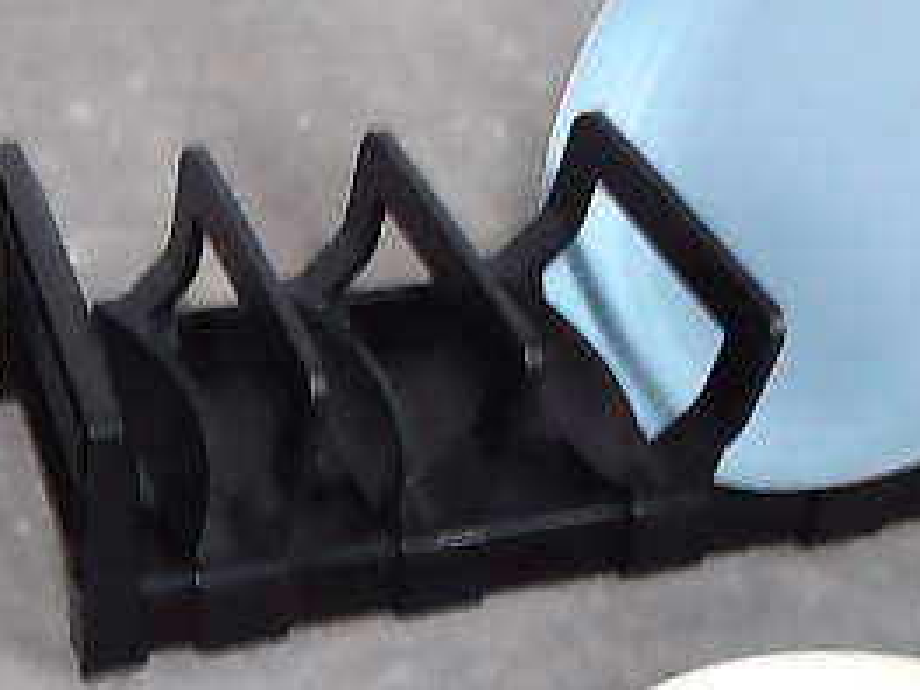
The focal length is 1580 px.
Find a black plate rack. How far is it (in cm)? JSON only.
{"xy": [299, 453], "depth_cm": 35.6}
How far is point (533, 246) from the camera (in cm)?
46.7
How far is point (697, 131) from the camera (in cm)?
46.1
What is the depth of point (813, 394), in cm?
40.5
